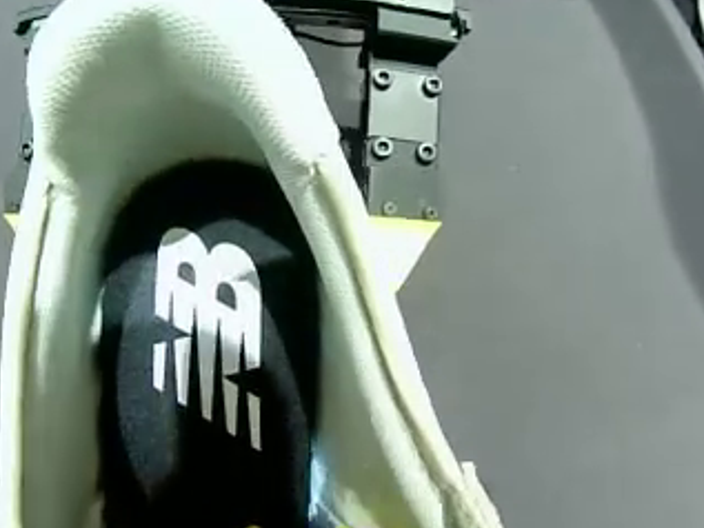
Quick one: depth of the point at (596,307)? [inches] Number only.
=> 7.8
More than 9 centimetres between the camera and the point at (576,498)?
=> yes
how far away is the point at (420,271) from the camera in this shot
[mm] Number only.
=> 183
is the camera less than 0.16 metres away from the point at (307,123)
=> yes
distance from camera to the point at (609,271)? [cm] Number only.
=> 20.5
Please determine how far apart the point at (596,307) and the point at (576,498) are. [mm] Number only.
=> 86
